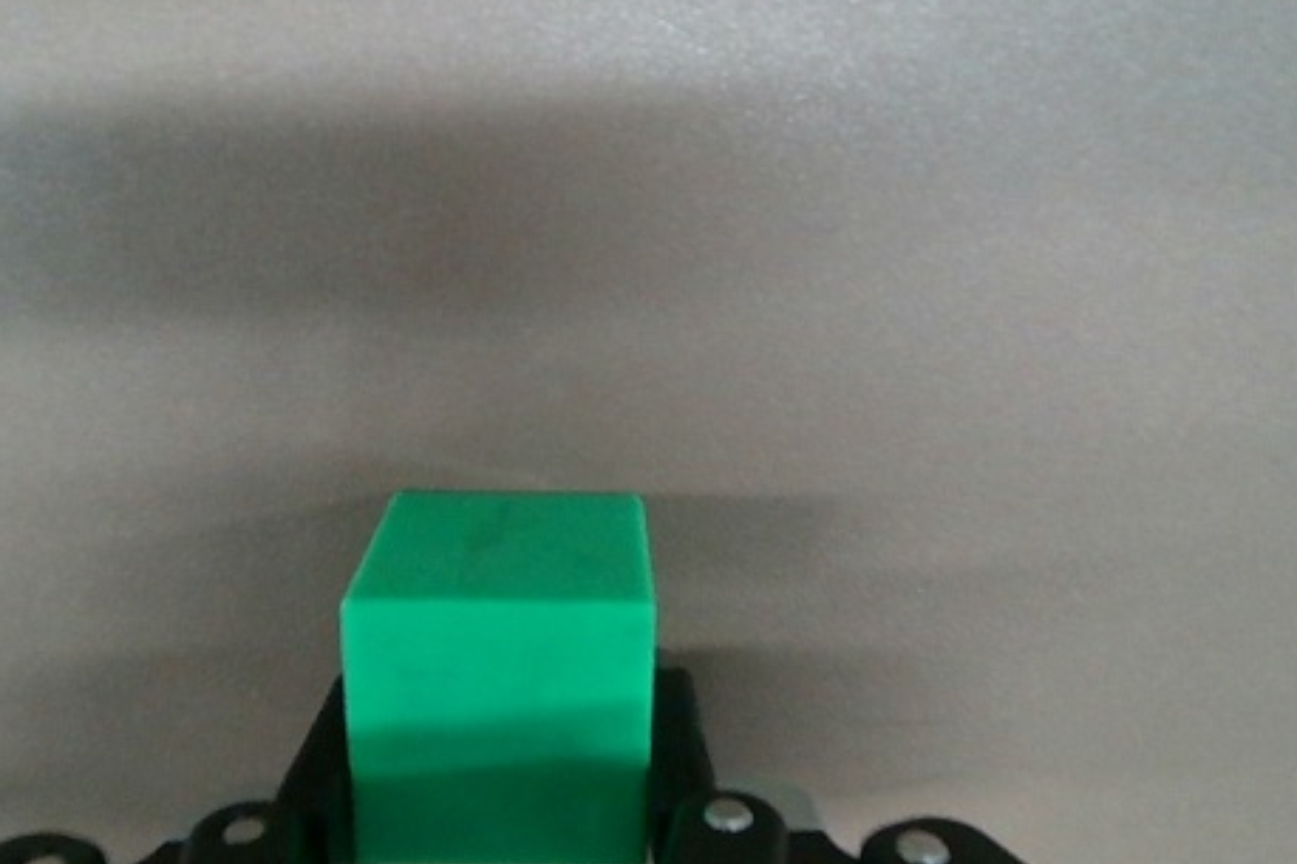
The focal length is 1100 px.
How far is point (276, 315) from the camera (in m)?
0.148
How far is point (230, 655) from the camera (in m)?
0.159
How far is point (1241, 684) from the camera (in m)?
0.161
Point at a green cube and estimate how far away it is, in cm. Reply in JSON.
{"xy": [499, 607], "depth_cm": 12.4}
